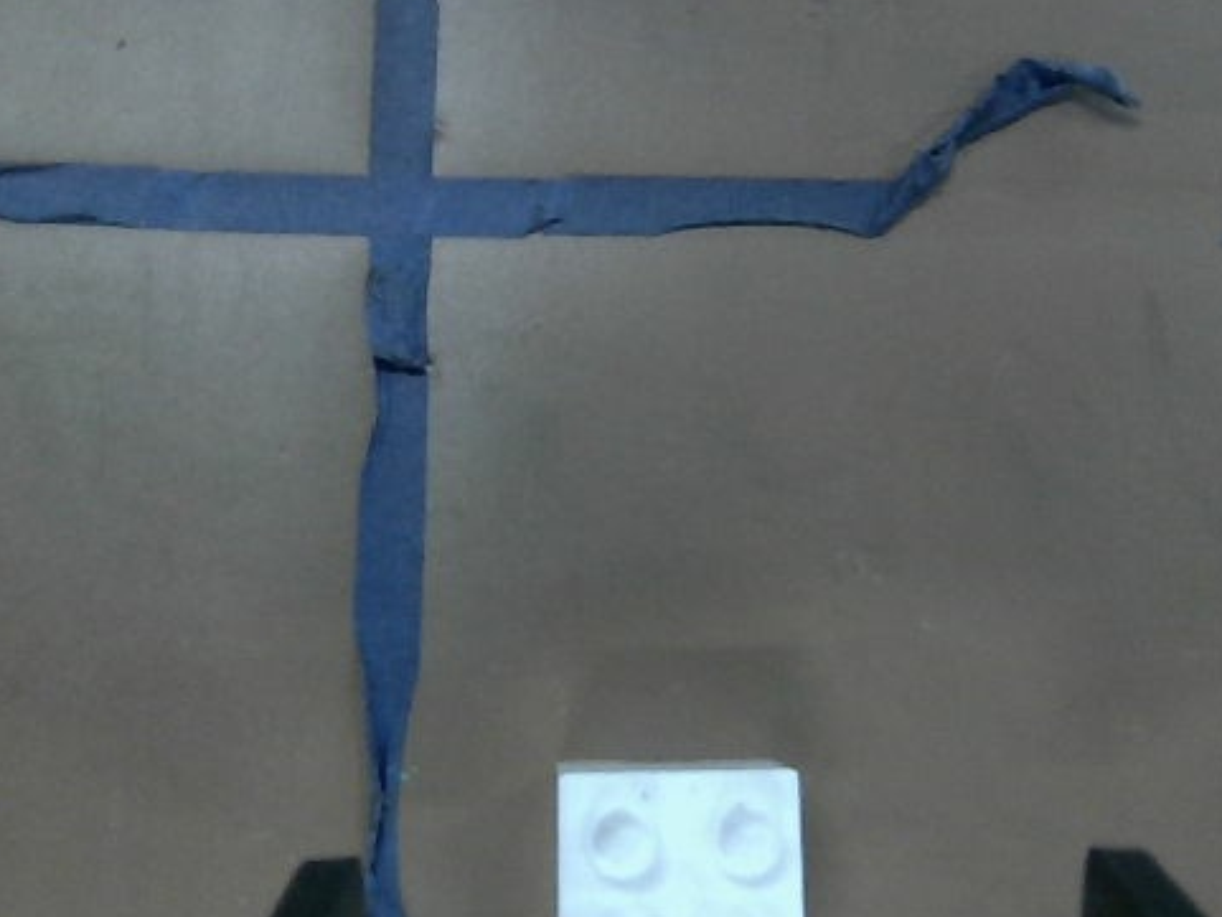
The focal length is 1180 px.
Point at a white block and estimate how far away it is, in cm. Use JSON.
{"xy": [679, 857], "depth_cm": 15.2}
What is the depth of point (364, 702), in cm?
17.4
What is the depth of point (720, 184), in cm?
19.0
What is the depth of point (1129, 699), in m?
0.178
